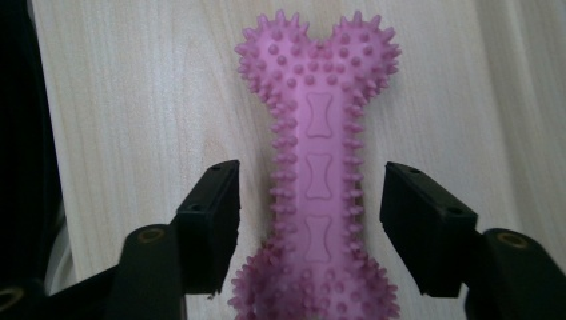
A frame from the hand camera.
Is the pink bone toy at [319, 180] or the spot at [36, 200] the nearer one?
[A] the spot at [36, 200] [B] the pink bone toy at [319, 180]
B
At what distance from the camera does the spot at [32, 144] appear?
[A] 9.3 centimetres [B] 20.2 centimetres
B
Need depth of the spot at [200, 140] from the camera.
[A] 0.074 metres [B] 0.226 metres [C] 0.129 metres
C
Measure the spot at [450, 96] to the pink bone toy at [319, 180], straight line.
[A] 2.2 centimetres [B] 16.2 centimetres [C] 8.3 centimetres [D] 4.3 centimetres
C
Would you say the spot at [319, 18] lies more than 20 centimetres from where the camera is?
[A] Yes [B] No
B
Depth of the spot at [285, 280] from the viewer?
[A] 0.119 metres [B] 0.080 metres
B
